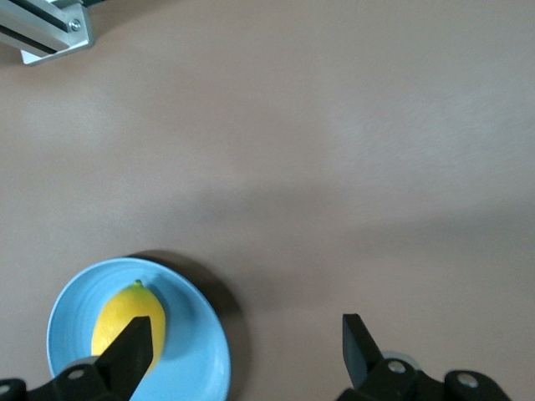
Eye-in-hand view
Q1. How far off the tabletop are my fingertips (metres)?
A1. 0.138m

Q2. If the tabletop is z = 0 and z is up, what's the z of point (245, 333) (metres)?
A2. 0.000m

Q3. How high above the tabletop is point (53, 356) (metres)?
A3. 0.027m

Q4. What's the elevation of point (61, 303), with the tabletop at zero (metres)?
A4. 0.027m

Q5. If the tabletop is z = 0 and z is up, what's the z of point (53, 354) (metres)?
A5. 0.027m

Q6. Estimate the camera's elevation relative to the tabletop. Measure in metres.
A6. 0.293m

